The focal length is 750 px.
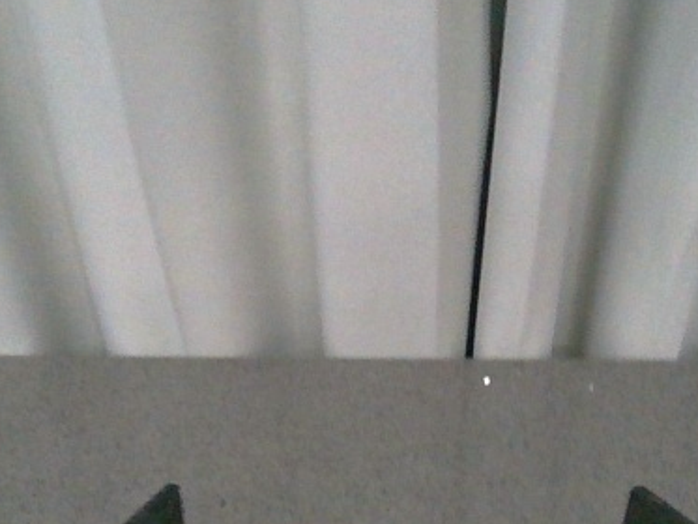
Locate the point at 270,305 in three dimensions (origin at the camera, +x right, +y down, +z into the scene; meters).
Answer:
(-0.069, 0.039, 0.648)

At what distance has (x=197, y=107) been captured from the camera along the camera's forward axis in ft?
1.78

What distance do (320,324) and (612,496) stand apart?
27.9cm

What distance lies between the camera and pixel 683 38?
0.52 meters

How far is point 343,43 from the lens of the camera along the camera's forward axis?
512 mm

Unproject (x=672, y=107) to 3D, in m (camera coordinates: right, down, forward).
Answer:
(0.227, -0.107, 0.540)

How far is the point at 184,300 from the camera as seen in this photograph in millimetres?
616

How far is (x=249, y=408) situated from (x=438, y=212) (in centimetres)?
20.9

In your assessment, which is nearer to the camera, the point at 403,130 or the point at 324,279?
the point at 403,130

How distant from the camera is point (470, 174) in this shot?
57.5cm

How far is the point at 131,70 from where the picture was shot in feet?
1.68

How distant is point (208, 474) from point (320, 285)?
183mm

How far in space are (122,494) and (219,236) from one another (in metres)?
0.21

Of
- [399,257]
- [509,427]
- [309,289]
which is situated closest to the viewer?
[509,427]

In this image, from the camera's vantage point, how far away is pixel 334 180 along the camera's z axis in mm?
563

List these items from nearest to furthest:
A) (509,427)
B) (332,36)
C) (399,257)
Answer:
(332,36)
(509,427)
(399,257)

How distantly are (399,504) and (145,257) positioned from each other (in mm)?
280

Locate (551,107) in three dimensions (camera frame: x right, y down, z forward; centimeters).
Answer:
(13.7, -10.4, 52.2)

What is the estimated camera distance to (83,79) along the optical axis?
52.4 cm

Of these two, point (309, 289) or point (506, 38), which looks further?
point (309, 289)

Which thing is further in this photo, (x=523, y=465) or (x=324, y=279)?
(x=324, y=279)

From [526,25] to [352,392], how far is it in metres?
0.29

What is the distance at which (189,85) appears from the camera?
53.4 cm
